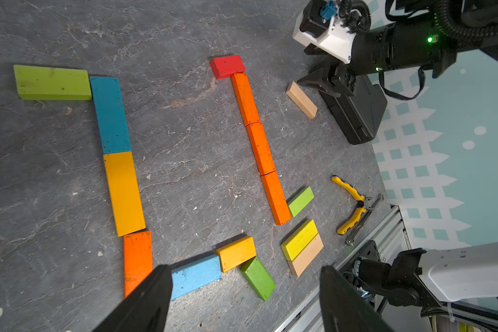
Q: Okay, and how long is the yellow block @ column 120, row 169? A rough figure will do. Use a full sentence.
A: The span of the yellow block @ column 120, row 169 along its longest direction is 0.09 m.
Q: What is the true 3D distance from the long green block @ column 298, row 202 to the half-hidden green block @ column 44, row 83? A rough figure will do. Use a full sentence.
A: Going straight from the long green block @ column 298, row 202 to the half-hidden green block @ column 44, row 83 covers 0.40 m.
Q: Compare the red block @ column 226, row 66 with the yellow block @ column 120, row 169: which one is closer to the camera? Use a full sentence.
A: Between the red block @ column 226, row 66 and the yellow block @ column 120, row 169, the one closer to the camera is the yellow block.
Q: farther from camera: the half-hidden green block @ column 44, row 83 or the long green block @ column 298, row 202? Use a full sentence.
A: When the half-hidden green block @ column 44, row 83 and the long green block @ column 298, row 202 are compared by camera distance, the farther is the long green block.
